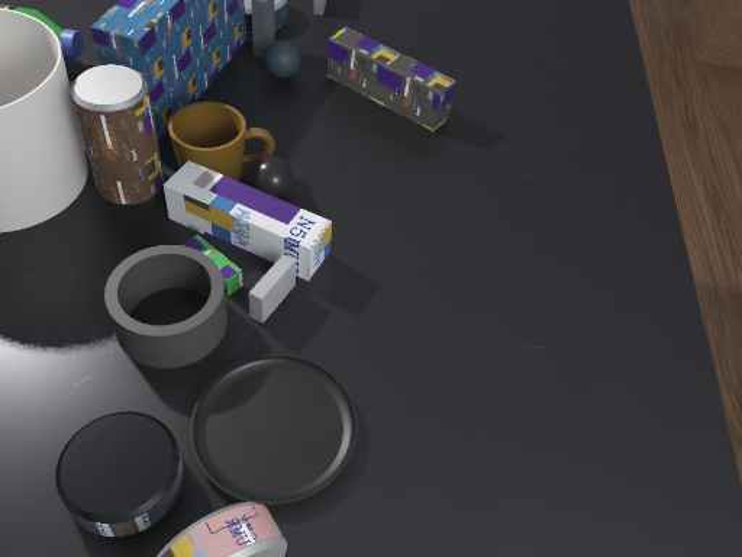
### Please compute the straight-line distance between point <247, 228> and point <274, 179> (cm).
7.2 centimetres

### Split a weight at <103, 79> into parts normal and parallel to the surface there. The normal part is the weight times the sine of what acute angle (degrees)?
90 degrees

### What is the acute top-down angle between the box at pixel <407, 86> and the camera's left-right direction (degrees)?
36 degrees

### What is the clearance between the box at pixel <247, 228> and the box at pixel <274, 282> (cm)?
0.9 centimetres

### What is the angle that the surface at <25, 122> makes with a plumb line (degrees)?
2 degrees

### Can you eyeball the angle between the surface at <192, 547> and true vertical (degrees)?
72 degrees

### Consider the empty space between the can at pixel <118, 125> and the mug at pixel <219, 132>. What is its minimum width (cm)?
1.2 centimetres

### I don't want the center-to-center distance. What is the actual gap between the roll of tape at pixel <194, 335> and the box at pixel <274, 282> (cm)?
2.0 centimetres

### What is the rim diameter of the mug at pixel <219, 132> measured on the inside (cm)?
6.7 centimetres

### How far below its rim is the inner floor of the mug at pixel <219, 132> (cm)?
5.8 centimetres

